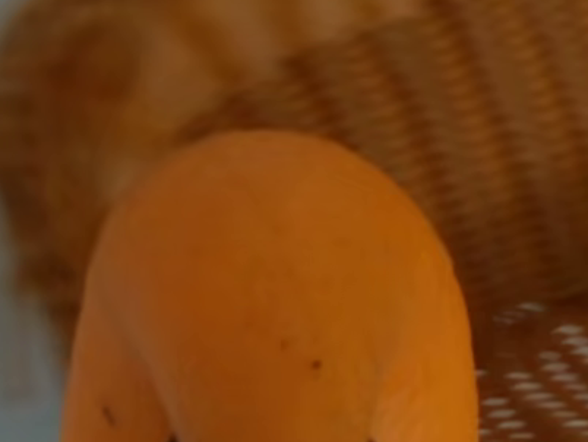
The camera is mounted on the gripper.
Measured from the camera, the spot at pixel <119, 94> is twenty-nine centimetres away.
The depth of the spot at pixel <528, 30> is thirty-one centimetres.
From the lens, the spot at pixel <353, 120> is about thirty centimetres away.
In this image, the depth of the spot at pixel <46, 331> is roughly twenty-nine centimetres.
